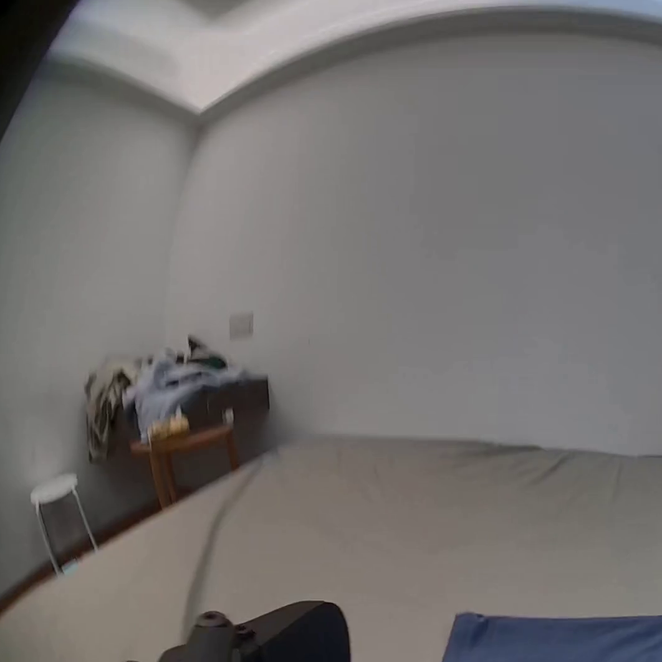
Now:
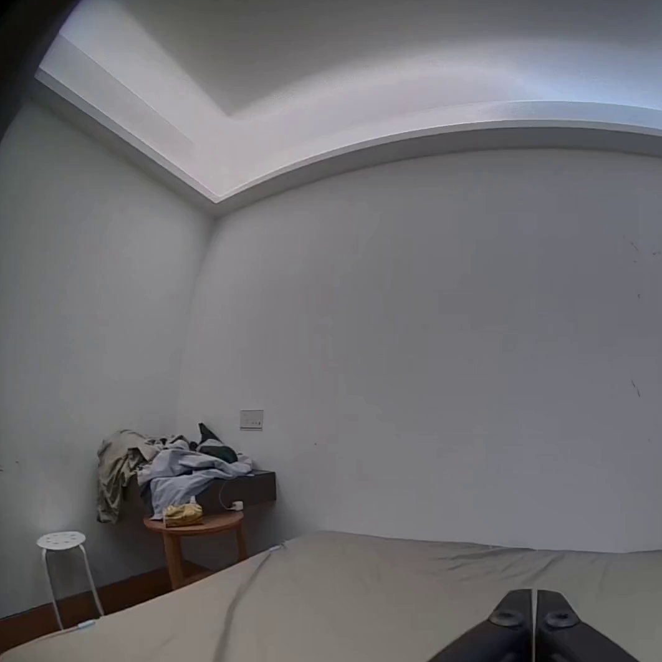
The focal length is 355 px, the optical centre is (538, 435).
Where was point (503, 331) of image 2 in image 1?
[514, 214]
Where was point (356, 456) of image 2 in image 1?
[353, 352]
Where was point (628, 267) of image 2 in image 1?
[653, 156]
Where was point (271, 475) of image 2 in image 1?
[263, 382]
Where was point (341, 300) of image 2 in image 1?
[336, 189]
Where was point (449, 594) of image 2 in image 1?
[453, 493]
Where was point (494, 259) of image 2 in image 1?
[506, 141]
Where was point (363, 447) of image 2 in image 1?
[359, 341]
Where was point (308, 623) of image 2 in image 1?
[297, 530]
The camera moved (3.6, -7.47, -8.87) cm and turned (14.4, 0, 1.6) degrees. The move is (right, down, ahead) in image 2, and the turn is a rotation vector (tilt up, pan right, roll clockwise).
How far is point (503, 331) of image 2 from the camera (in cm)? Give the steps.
Same point in image 1: (514, 214)
Lens distortion: too large to triangulate
Estimated depth ≈ 136.5 cm
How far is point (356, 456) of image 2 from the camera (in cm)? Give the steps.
Same point in image 1: (353, 352)
Lens distortion: too large to triangulate
Estimated depth ≈ 137.5 cm
